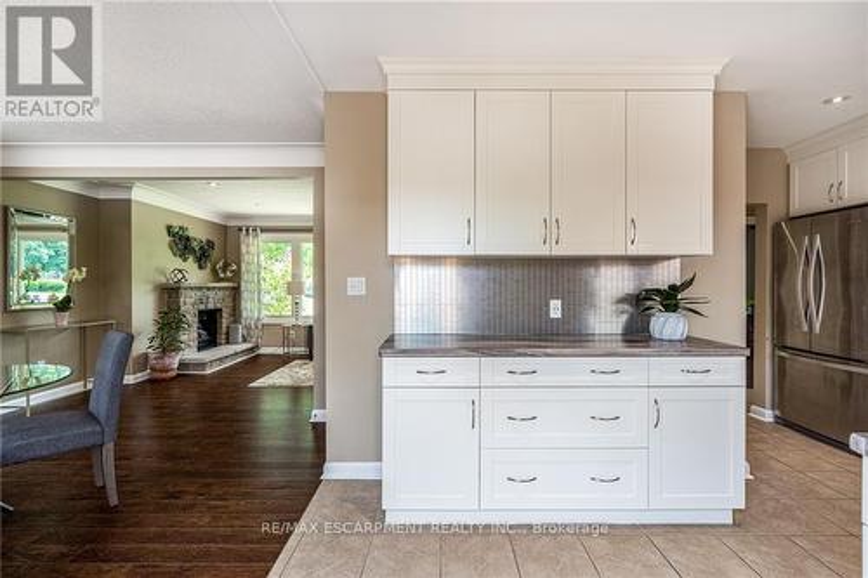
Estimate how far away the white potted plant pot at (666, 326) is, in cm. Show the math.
Endpoints: (648, 326), (688, 326)
True span ~ 23.3 cm
Span in pixels = 688 - 648 = 40 px
Focal length ~ 470 px
Depth = focal length * true span / span in pixels = 470 * 23.3 / 40 = 273.8 cm
